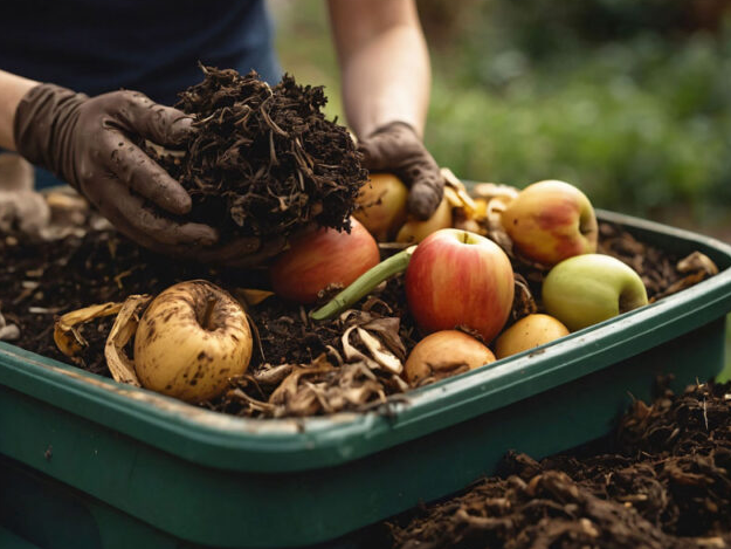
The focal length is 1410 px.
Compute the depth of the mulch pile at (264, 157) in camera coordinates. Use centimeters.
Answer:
93.5 cm
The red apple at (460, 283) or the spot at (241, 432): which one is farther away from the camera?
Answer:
The red apple at (460, 283)
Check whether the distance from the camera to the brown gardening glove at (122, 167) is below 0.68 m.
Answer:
No
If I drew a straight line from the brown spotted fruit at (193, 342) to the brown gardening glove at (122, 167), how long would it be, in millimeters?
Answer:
151 mm
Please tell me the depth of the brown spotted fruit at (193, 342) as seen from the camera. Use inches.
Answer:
35.0 in
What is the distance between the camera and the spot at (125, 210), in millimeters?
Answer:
980 mm
